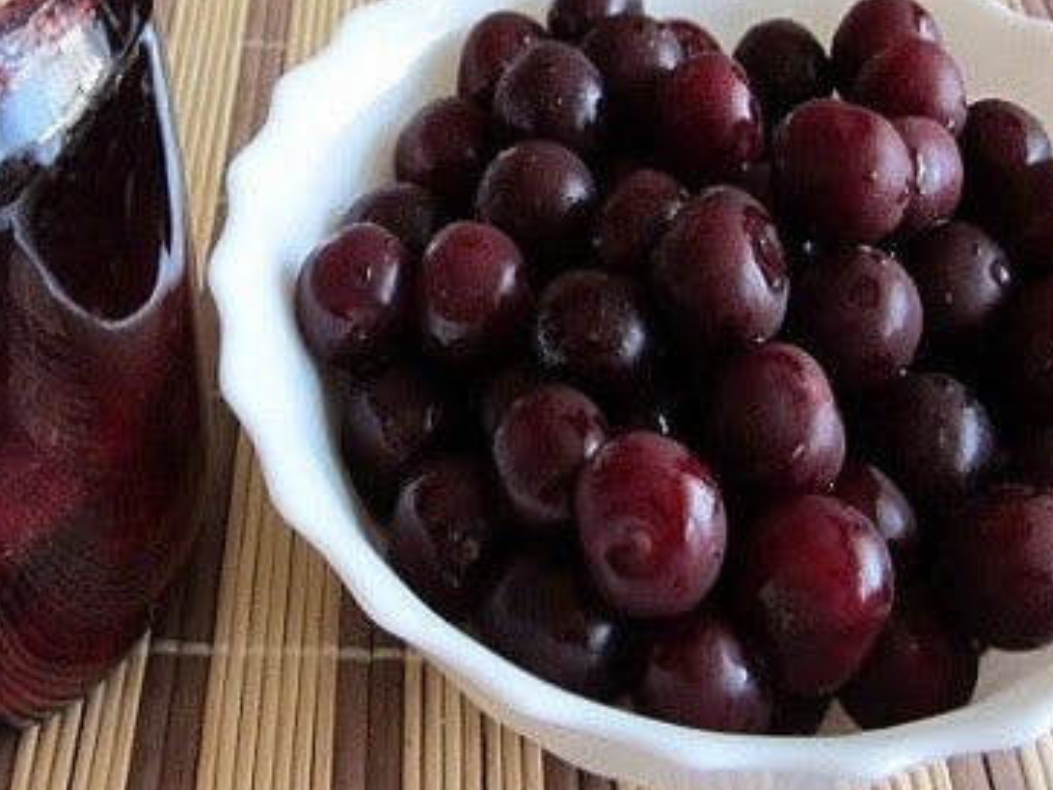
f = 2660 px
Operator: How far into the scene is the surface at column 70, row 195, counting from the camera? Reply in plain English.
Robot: In this image, the depth of the surface at column 70, row 195 is roughly 14.3 inches.
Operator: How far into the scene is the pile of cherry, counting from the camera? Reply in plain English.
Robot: In this image, the depth of the pile of cherry is roughly 15.1 inches.
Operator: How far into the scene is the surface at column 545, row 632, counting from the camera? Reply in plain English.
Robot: In this image, the depth of the surface at column 545, row 632 is roughly 14.7 inches.
